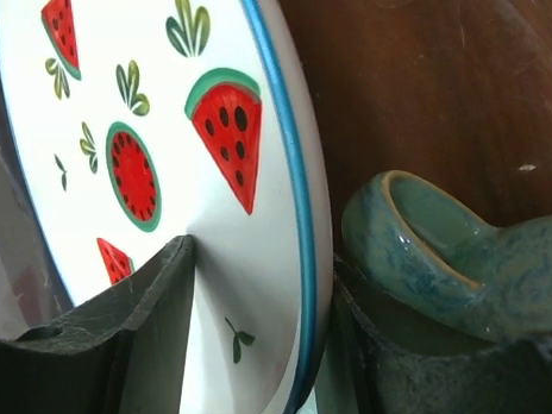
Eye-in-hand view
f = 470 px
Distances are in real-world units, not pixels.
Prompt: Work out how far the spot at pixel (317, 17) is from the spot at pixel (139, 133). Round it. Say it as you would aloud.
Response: eight centimetres

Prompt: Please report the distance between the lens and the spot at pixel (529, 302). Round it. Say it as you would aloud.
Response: eleven centimetres

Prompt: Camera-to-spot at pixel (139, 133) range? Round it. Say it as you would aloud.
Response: fifteen centimetres

